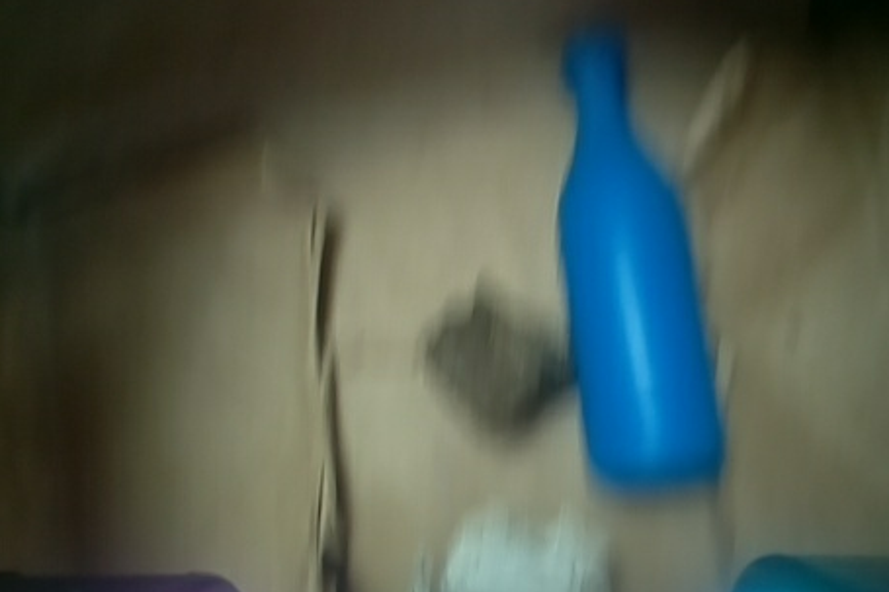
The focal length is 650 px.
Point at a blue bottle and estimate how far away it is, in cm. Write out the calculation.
Pixel: (634, 301)
Edges: (563, 269), (690, 249)
Span in the image = √((690 − 563)² + (269 − 249)²) = 129 px
Actual span ≈ 3.0 cm
Depth = focal length × actual span / span in the image = 650 × 3.0 / 129 = 15.1 cm
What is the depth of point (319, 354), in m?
0.183
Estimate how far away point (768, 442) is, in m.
0.166
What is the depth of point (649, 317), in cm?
14.8
